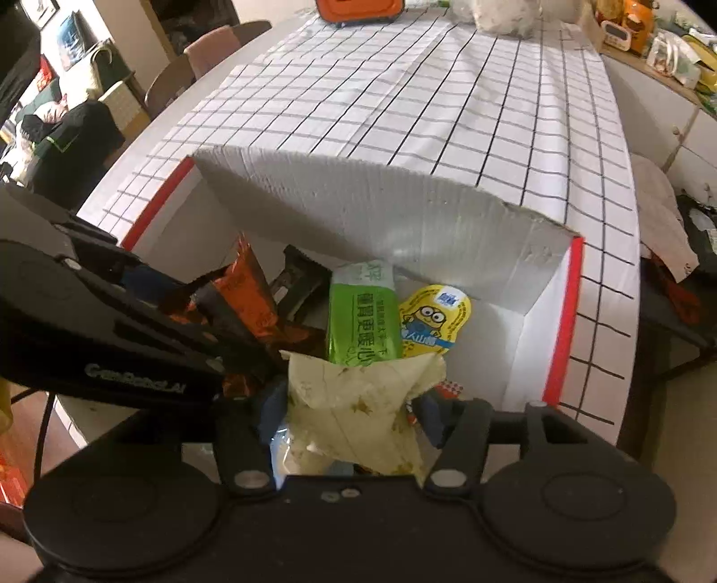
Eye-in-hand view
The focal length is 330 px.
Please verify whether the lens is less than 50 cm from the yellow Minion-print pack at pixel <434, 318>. yes
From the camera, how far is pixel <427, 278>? Roughly 25.1 cm from the viewpoint.
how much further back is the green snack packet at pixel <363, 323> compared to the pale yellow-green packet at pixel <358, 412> 9.0 cm.
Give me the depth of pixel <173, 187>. It's about 21.8 cm away.
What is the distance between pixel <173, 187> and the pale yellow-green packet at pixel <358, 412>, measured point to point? 21.6 cm or so.
